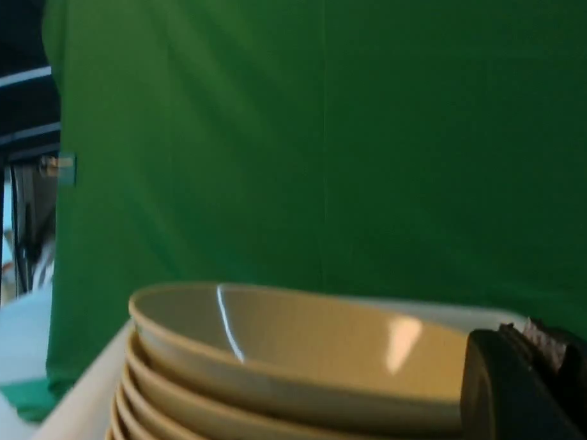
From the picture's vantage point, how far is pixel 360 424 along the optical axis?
228 mm

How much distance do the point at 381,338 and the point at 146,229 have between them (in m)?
0.39

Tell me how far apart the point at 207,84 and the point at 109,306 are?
29.2 cm

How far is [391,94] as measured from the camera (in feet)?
2.18

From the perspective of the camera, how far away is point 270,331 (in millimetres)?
390

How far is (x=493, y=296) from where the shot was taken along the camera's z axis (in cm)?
66.0

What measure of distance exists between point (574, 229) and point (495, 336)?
0.61 metres

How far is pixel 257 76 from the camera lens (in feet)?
2.21

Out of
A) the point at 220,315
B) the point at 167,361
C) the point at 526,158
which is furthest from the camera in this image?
the point at 526,158

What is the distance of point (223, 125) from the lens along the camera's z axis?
680mm

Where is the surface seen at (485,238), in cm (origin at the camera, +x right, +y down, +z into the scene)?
(21.9, 2.1, 65.8)

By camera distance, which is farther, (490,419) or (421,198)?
(421,198)

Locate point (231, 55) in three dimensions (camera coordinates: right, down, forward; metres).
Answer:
(-0.072, -0.193, 0.678)

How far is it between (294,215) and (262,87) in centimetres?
15.4

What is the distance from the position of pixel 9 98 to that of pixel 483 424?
121.0 cm

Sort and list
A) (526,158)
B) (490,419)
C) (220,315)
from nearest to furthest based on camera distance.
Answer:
(490,419) < (220,315) < (526,158)

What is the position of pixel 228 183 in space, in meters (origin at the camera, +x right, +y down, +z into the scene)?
(-0.076, -0.043, 0.681)

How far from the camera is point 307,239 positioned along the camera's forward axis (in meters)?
0.68

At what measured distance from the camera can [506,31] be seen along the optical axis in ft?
2.14

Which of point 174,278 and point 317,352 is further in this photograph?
point 174,278

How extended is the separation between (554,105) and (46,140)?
2.980 feet

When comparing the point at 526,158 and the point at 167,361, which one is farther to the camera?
the point at 526,158

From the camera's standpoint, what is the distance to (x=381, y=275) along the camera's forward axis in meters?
0.67
